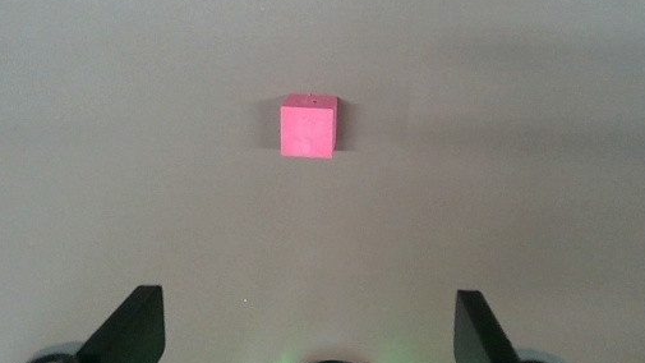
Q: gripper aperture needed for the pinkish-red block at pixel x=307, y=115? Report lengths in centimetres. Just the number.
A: 6.1
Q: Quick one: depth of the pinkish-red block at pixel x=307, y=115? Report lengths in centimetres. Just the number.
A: 55.6
